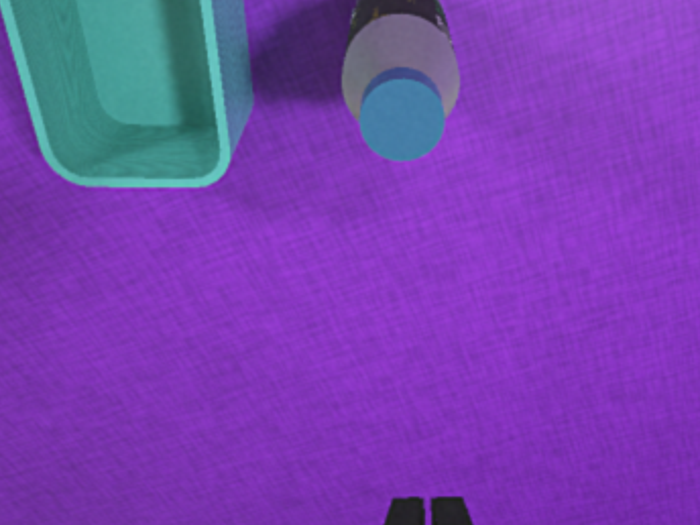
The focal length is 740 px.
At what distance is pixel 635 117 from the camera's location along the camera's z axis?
15.38 inches

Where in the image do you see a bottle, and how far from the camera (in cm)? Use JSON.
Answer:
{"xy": [399, 68], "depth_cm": 26.3}

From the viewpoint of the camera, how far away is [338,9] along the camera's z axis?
1.218ft

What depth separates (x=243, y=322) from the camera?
1.557 ft

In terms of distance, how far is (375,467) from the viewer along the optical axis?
0.540m

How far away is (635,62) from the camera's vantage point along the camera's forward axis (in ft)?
1.233

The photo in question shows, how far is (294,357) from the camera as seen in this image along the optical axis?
19.20 inches

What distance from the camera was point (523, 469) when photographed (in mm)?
535
